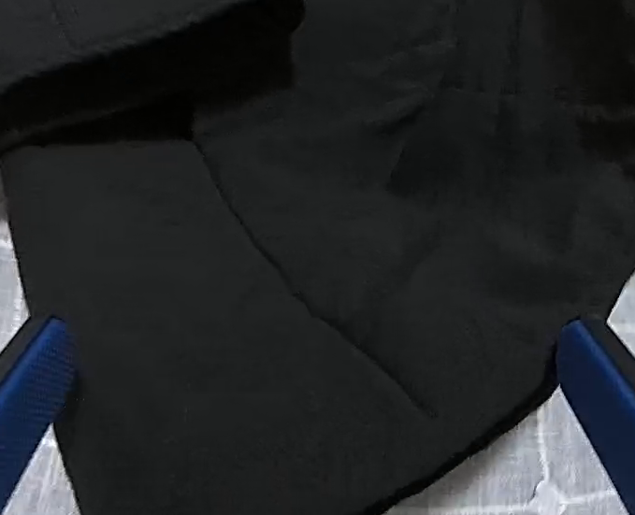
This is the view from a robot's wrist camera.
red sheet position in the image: no red sheet in this image
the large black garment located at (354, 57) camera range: 219mm
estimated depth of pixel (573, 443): 170mm
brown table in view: no
